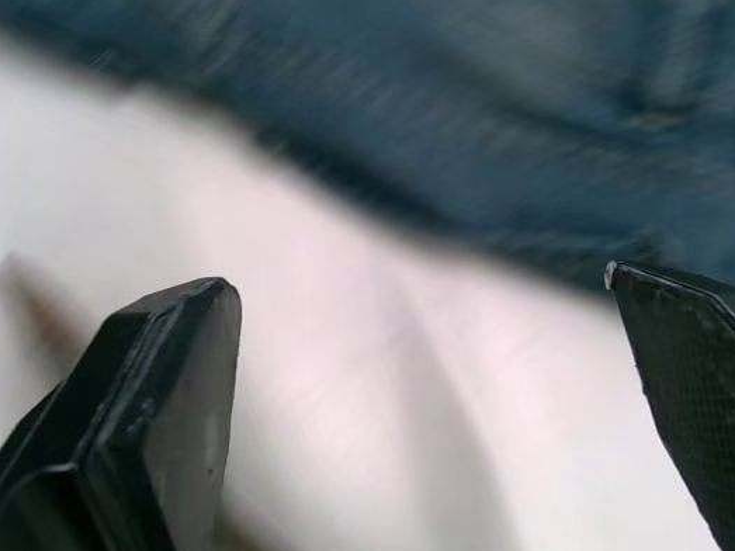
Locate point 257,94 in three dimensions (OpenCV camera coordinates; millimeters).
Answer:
(-36, -60, 181)

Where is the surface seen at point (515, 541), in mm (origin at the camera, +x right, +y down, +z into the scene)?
(35, 63, 129)

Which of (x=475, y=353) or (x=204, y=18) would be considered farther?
(x=204, y=18)

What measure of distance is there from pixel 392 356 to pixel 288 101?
90 mm

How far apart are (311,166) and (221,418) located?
0.111m

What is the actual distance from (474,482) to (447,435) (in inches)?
0.52

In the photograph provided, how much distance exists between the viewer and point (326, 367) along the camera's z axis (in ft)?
0.471

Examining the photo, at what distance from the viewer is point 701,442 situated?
7.3 cm

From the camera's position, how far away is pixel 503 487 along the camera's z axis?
0.444 feet

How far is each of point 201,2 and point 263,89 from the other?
0.166 feet

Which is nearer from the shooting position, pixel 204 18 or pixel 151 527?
pixel 151 527

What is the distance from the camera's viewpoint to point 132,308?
3.04 inches

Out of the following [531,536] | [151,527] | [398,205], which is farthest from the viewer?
[398,205]

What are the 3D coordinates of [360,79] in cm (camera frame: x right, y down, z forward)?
(-0.2, -6.5, 18.0)

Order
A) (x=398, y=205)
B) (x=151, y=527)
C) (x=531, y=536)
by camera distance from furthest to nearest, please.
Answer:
1. (x=398, y=205)
2. (x=531, y=536)
3. (x=151, y=527)

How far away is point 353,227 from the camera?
16.5 cm

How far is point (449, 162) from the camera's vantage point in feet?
0.564

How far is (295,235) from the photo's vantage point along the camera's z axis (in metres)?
0.163

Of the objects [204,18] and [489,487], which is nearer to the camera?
[489,487]

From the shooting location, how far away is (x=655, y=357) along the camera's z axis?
8.4 centimetres

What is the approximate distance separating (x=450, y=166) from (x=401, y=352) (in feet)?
0.204

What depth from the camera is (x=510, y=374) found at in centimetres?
14.5
